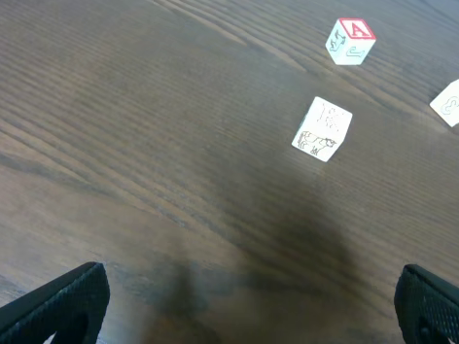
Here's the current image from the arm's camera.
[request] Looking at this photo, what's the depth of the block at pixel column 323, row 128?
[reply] 8.6 in.
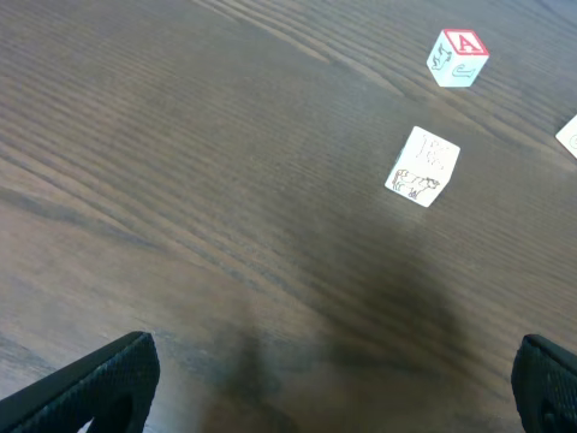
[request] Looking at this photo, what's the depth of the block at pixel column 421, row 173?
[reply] 8.6 in.
